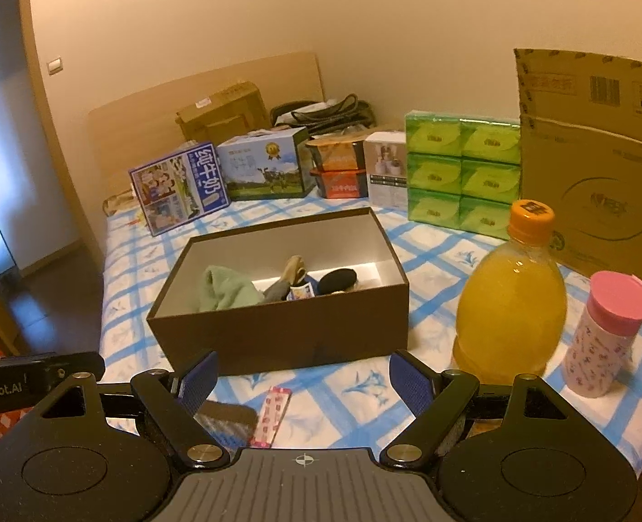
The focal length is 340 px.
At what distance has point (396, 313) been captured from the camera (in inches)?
16.21

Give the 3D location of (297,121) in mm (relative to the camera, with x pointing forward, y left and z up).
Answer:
(1553, 109, 675)

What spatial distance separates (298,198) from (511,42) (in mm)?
932

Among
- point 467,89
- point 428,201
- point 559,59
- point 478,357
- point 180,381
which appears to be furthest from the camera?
point 467,89

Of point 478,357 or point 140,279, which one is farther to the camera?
point 140,279

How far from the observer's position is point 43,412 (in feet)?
0.192

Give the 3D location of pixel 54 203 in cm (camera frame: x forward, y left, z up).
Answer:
(217.1, 221.1, 50.7)

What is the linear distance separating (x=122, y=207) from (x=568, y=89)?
5.230 feet

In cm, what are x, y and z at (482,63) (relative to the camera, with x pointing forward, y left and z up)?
(99.2, -60.0, 72.7)

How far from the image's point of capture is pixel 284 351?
0.432 metres

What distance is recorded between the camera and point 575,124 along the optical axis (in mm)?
410

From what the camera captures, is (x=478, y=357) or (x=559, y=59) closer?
(x=478, y=357)

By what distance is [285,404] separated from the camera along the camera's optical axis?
396 millimetres

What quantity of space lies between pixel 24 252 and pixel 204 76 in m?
2.279

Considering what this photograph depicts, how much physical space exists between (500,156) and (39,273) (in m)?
3.317

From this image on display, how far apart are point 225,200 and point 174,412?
106.4 centimetres

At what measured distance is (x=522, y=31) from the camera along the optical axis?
78.1cm

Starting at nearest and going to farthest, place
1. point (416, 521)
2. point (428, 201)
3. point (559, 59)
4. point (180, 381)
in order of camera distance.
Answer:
1. point (416, 521)
2. point (180, 381)
3. point (559, 59)
4. point (428, 201)

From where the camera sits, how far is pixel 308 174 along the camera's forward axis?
1.054 m

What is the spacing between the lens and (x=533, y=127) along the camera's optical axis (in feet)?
1.613

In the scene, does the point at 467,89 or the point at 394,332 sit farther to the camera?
the point at 467,89

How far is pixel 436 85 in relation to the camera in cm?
123.1

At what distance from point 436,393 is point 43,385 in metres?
0.171
